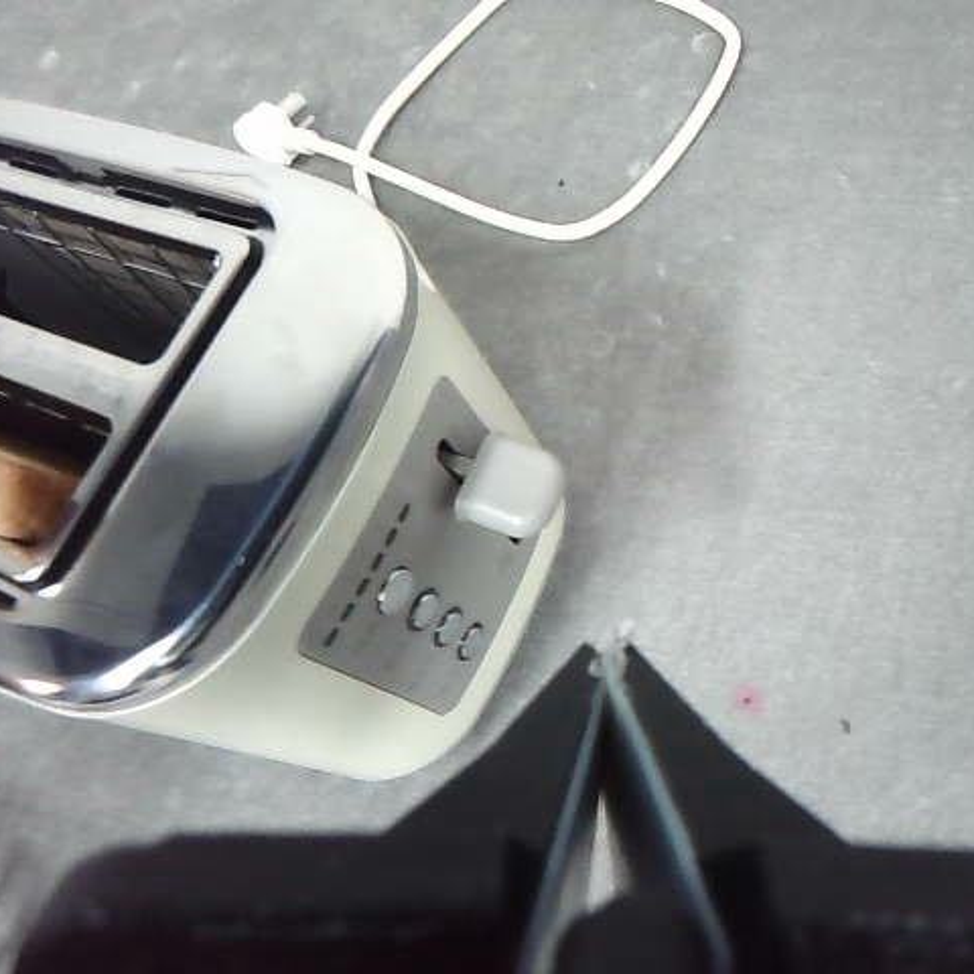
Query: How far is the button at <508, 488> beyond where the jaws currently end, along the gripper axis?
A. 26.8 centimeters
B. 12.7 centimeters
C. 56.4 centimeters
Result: B.
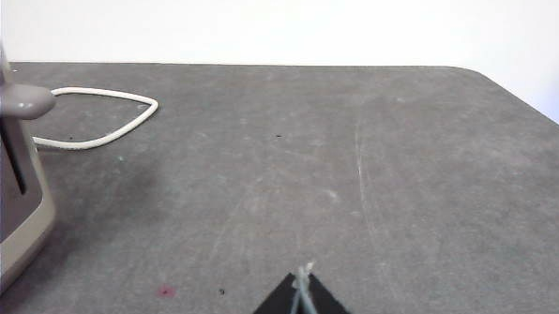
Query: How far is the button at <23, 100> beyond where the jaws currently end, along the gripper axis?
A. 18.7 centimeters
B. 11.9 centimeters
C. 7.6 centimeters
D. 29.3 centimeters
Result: B.
